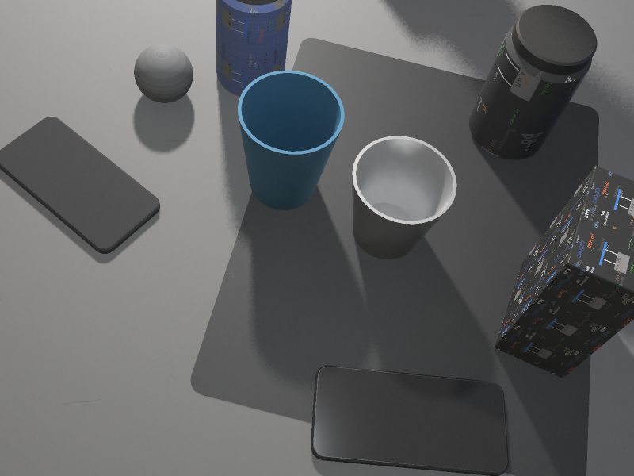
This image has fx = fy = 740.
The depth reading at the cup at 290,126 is 27.0 inches.
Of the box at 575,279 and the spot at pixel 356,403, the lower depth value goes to the box at 575,279.
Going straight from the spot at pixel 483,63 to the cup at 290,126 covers 10.3 inches.
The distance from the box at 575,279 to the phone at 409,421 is 7.0 inches.
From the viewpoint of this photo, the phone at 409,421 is 23.4 inches away.
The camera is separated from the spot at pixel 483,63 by 32.1 inches.
